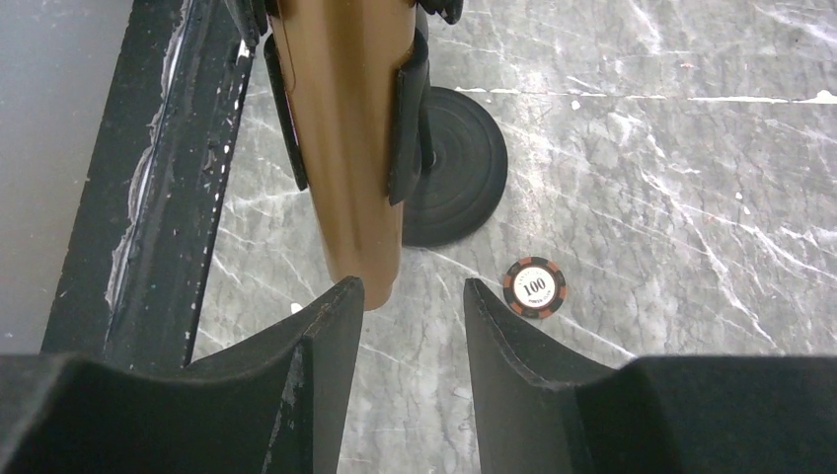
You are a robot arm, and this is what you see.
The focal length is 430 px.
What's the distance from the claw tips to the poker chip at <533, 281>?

approx. 15.2 centimetres

